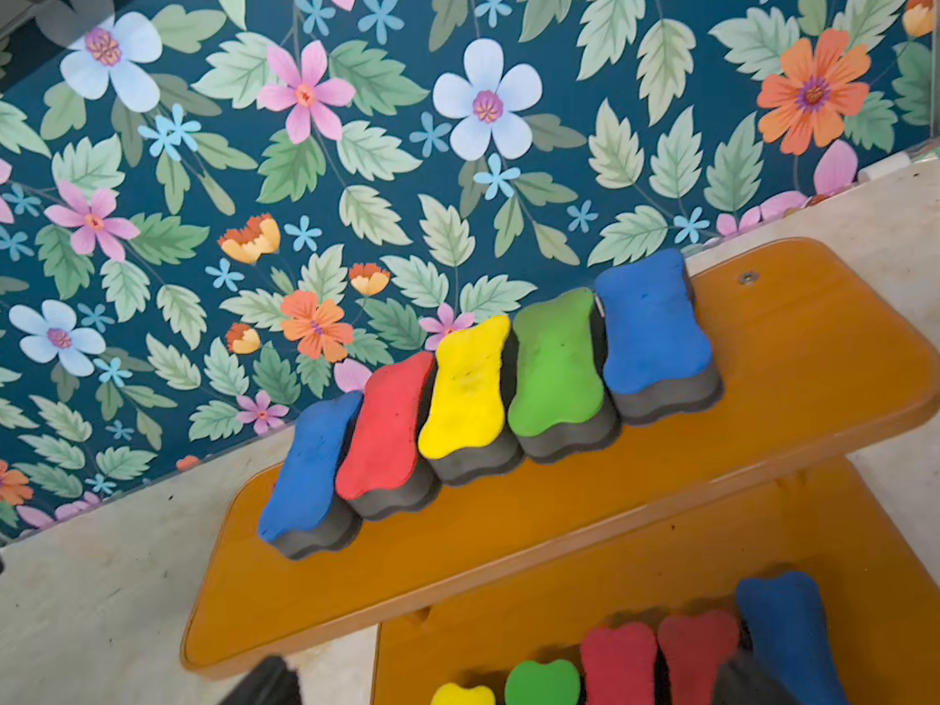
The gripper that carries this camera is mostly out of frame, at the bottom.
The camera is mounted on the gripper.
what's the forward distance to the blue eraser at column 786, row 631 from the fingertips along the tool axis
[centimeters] 10.5 centimeters.
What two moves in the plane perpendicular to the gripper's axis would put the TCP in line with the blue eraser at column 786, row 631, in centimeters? 12.7 centimeters to the right and 11.4 centimeters down.
